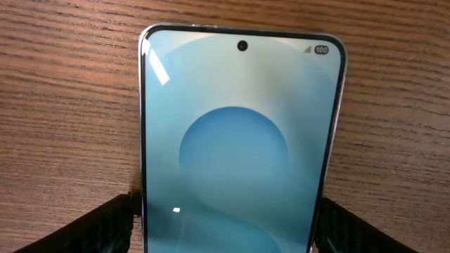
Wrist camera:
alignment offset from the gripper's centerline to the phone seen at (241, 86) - right by 0.007 metres, then up by 0.050 metres
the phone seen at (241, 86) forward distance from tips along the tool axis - 0.007 metres
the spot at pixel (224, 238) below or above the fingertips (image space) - below
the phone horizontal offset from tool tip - right by 0.007 metres
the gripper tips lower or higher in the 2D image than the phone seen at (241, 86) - lower
